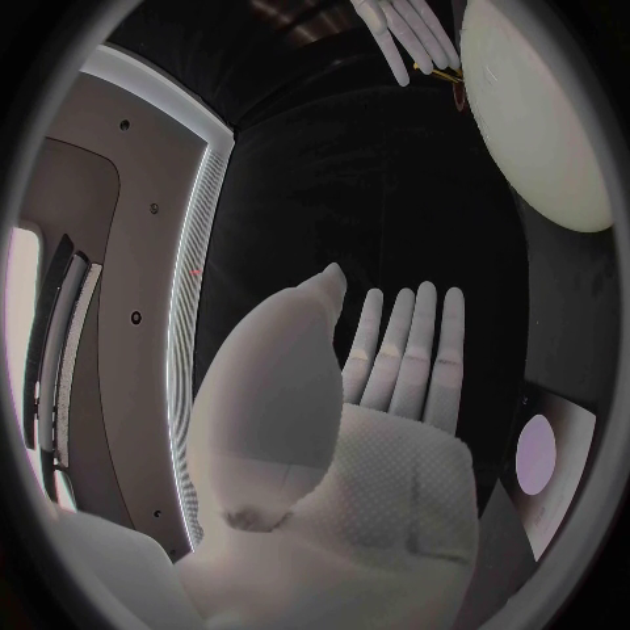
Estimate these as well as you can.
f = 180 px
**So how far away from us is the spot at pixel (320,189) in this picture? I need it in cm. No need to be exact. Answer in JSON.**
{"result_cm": 74}

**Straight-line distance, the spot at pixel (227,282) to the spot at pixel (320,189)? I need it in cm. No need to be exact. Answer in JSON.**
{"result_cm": 77}

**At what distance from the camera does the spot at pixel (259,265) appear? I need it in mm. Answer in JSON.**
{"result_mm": 940}

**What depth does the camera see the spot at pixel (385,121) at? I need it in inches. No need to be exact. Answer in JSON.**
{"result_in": 23}

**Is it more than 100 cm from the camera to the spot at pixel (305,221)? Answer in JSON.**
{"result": false}

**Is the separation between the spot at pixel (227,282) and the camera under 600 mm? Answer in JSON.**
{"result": false}

